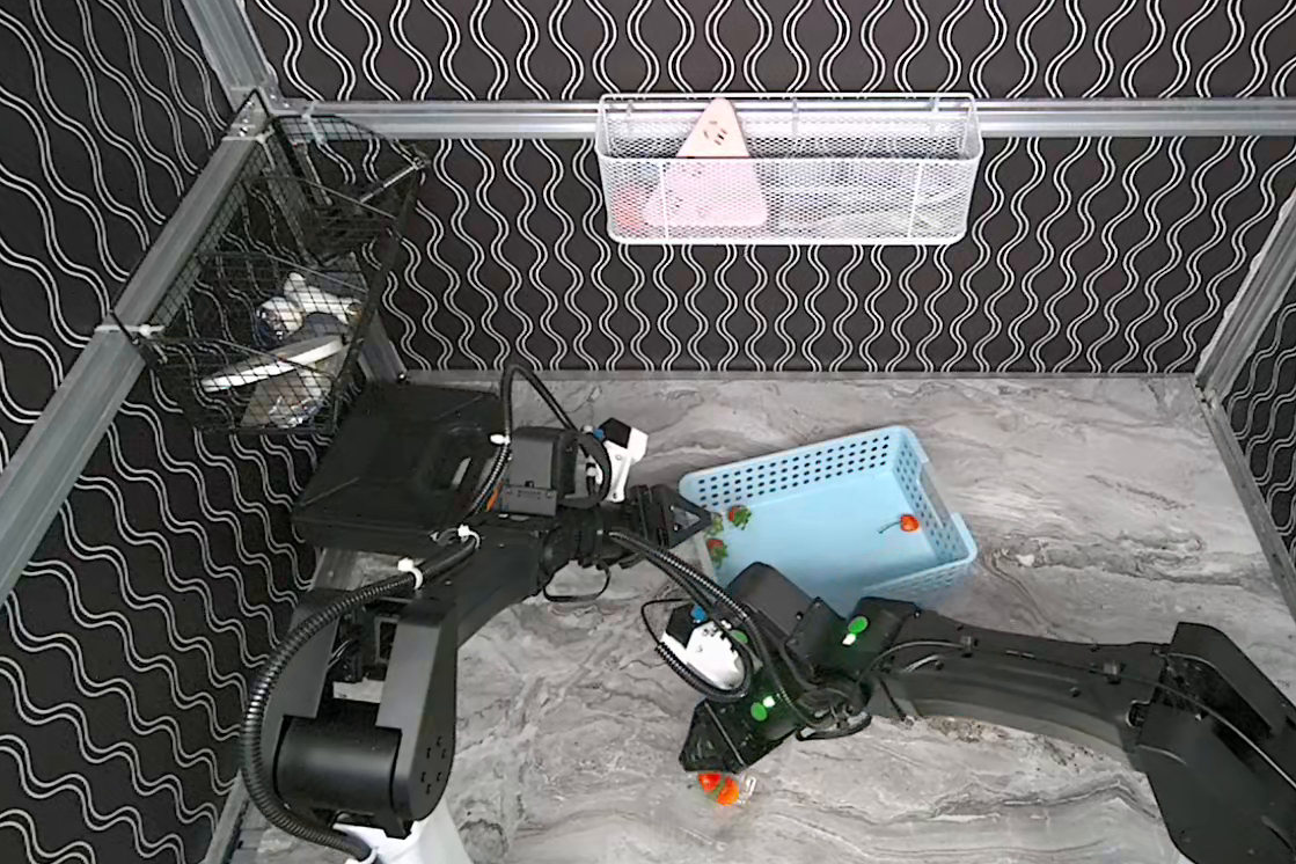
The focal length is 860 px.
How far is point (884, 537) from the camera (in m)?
1.058
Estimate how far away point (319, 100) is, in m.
0.954
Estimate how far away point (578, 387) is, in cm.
121.5
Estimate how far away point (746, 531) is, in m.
1.042
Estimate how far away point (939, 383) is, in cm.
122.4
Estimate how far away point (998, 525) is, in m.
1.075
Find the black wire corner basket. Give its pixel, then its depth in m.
(283, 253), 1.025 m
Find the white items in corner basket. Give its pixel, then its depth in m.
(305, 328), 0.882 m
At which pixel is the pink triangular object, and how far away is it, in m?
(711, 181), 0.874 m
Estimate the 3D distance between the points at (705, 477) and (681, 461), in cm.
11.3
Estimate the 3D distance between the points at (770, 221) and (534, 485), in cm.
37.8
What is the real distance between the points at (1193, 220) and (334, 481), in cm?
109.7
